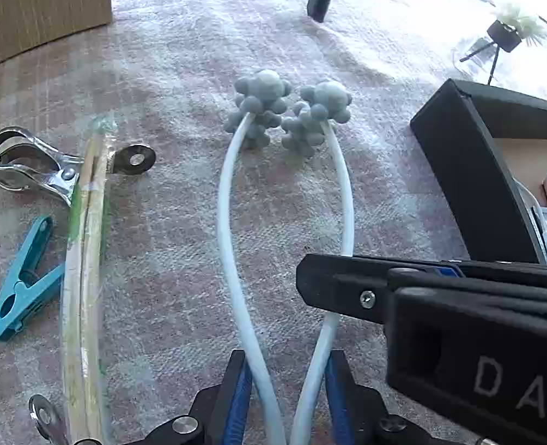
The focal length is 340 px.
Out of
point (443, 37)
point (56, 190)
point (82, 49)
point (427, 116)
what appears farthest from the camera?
point (443, 37)

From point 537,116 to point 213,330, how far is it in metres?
0.29

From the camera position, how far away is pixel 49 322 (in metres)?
0.10

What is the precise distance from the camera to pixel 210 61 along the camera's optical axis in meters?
0.16

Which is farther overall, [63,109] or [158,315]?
[63,109]

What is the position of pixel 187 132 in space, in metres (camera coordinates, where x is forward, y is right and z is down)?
(0.142, -0.038, -0.041)

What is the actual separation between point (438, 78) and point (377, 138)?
10.0cm

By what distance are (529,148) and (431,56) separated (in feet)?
0.37

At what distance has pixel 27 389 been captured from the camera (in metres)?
0.09

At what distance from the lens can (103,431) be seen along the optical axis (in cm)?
8.3

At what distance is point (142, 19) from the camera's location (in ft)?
0.55

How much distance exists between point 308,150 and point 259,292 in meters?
0.07

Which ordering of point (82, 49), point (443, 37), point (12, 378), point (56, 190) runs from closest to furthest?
point (12, 378) < point (56, 190) < point (82, 49) < point (443, 37)

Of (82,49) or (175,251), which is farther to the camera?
(82,49)

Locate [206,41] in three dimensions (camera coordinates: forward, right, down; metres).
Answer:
(0.167, -0.038, -0.103)

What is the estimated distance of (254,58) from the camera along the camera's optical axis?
0.553ft

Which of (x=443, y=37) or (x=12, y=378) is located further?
(x=443, y=37)

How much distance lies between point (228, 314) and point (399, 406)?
0.271 feet

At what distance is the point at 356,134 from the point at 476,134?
0.07 metres

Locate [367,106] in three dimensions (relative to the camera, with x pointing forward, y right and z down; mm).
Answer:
(174, 51, -66)

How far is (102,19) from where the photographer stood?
0.523ft

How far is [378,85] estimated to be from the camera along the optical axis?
18.4 cm

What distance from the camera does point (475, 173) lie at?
0.16m
